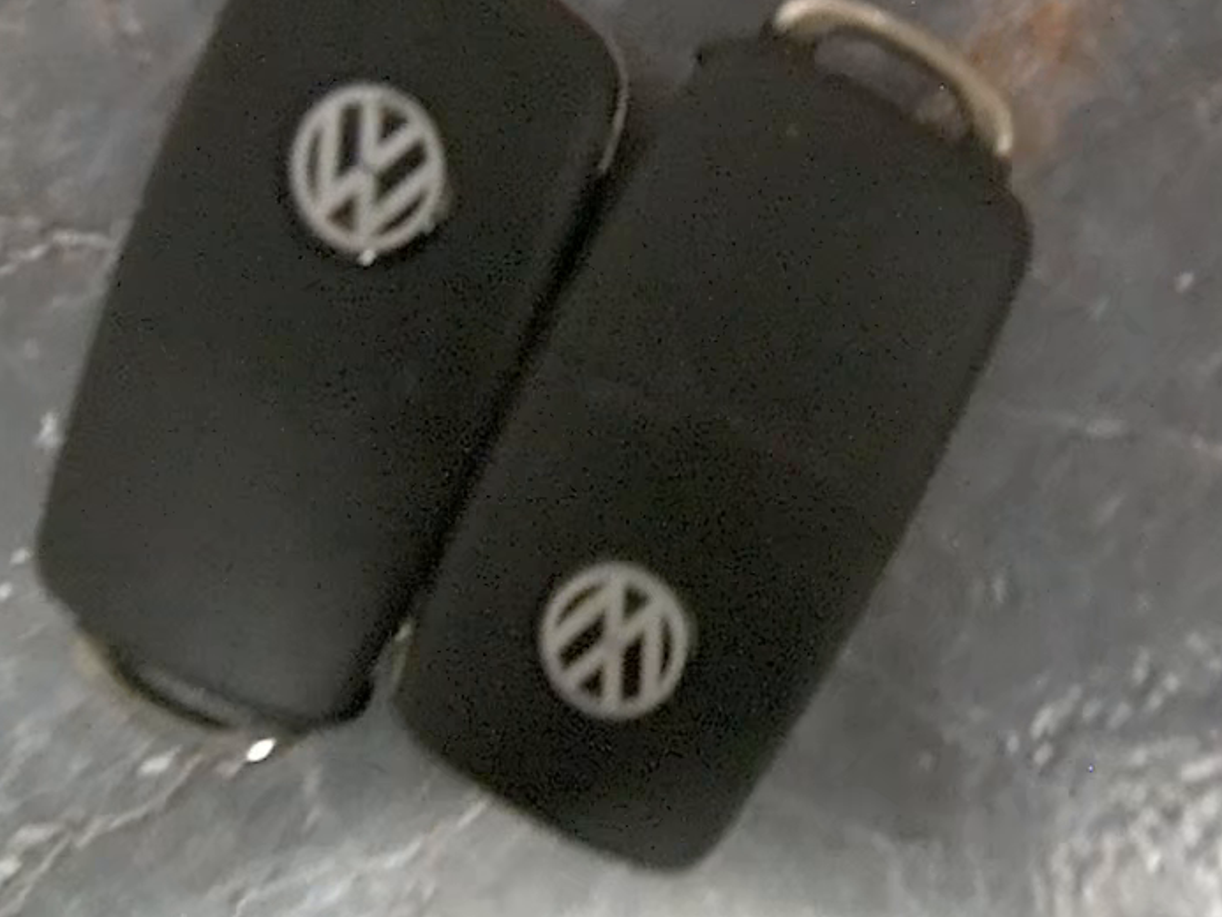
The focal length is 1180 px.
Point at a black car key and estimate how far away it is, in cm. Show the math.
Pixel: (787, 290)
Opposite edges: (547, 334), (908, 514)
Span in the image = sqrt((908 - 547)^2 + (514 - 334)^2) = 403 px
Physical span ≈ 3.3 cm
Distance from the camera = focal length * physical span / span in the image = 1180 * 3.3 / 403 = 9.7 cm
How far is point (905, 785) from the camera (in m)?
0.115
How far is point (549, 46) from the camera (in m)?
0.093
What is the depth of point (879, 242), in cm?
9.4
